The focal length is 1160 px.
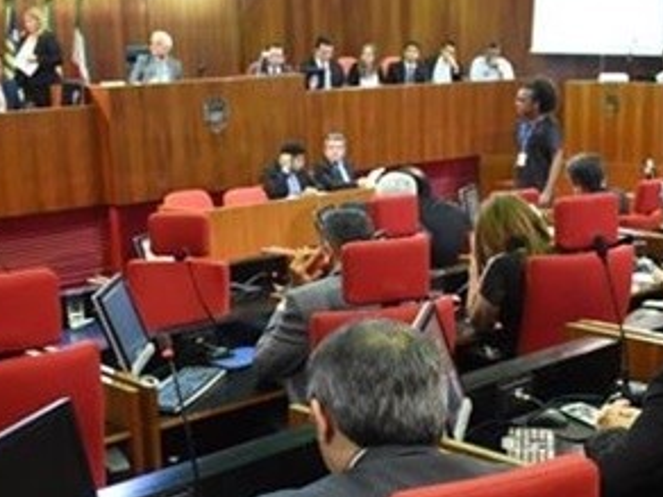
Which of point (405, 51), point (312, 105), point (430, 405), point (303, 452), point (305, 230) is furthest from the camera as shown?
point (405, 51)

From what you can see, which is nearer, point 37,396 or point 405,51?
point 37,396

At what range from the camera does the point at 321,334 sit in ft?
11.1

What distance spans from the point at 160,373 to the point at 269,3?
320 inches

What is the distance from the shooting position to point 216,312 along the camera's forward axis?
481cm

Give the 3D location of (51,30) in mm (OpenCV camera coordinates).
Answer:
(-2359, -1833, 9733)

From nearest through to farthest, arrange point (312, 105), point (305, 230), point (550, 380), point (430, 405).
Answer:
point (430, 405), point (550, 380), point (305, 230), point (312, 105)

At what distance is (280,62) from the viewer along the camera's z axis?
32.3 feet

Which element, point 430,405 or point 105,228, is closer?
point 430,405

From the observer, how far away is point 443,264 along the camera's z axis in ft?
18.6

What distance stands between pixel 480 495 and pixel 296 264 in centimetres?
358

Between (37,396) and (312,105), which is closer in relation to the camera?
(37,396)

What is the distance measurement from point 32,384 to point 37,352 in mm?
391

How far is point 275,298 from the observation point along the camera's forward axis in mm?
5036

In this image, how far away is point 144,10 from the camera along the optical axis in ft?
36.5

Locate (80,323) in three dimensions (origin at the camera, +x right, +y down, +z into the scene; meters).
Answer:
(-1.01, 0.30, 4.66)

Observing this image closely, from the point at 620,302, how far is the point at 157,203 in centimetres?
457

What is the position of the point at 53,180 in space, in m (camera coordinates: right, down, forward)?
(-1.90, -0.46, 7.90)

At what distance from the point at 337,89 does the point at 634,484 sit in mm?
7549

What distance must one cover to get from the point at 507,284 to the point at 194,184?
14.7 ft

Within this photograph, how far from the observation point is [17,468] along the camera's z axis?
2119 millimetres

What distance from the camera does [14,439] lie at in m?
2.12

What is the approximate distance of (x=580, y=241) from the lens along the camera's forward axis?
463 centimetres
